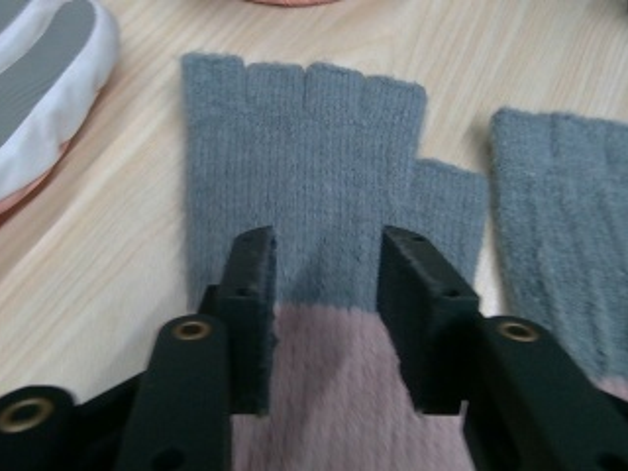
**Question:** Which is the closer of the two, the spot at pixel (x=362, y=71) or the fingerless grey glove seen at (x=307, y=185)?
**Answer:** the fingerless grey glove seen at (x=307, y=185)

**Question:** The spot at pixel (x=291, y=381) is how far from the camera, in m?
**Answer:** roughly 0.135 meters

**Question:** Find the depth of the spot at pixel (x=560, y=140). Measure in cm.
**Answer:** roughly 16.7 centimeters

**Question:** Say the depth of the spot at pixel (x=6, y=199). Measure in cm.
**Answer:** roughly 12.9 centimeters

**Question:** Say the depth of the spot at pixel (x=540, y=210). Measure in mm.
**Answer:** roughly 159 millimeters

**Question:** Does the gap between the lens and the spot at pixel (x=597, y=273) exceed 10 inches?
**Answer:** no

